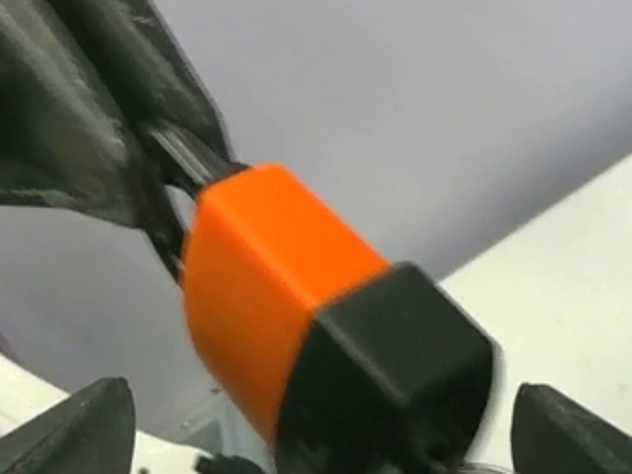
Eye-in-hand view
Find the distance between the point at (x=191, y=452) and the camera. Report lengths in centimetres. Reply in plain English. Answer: The camera sees the point at (x=191, y=452) at a depth of 53.8 cm.
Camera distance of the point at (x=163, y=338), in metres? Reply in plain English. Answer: The distance from the camera to the point at (x=163, y=338) is 0.807 m.
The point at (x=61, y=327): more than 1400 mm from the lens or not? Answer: nope
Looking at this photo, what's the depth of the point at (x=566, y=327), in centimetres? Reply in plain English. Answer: In this image, the depth of the point at (x=566, y=327) is roughly 65.2 cm.
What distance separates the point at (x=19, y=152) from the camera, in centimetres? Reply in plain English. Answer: The point at (x=19, y=152) has a depth from the camera of 16.1 cm.
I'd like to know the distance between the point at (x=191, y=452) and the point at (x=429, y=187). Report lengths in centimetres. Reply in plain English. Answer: The distance of the point at (x=191, y=452) from the point at (x=429, y=187) is about 36.1 cm.
